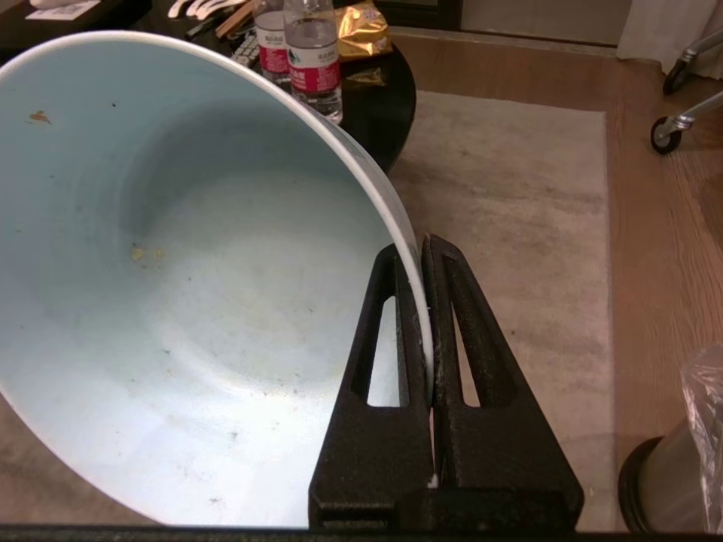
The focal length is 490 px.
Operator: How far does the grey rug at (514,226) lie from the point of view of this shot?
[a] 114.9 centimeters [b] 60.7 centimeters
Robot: a
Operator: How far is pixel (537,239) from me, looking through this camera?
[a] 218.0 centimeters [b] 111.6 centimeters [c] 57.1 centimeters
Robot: b
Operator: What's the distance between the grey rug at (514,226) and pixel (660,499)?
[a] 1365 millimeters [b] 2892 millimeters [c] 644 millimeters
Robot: c
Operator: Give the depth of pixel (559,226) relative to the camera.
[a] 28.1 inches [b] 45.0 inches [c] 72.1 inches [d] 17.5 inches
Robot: b
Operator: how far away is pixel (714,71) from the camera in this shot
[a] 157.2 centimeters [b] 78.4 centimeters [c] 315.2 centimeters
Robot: a
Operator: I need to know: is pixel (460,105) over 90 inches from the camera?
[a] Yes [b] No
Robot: b
